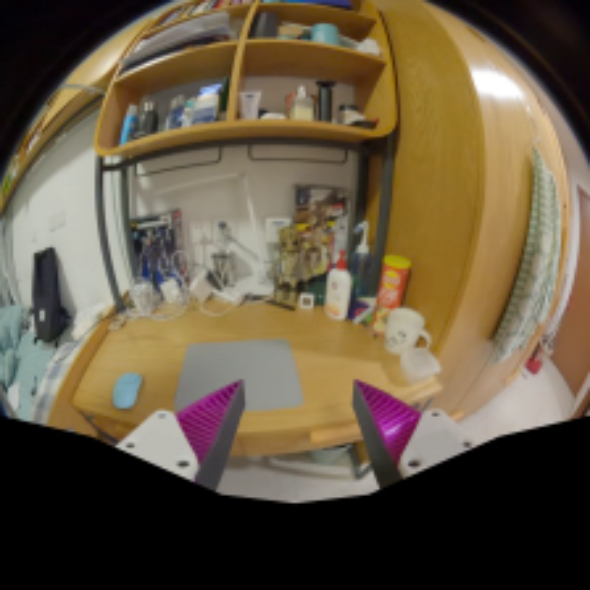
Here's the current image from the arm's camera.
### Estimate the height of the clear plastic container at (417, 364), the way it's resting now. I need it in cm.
4.3cm

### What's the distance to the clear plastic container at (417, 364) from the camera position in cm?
44.9cm

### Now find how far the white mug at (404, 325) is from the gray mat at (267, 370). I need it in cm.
33.3cm

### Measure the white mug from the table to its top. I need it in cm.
9.1cm

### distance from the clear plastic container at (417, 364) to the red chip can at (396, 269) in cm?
22.9cm

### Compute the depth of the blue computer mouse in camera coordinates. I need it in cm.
38.5cm

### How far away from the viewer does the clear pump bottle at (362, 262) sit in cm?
71.9cm

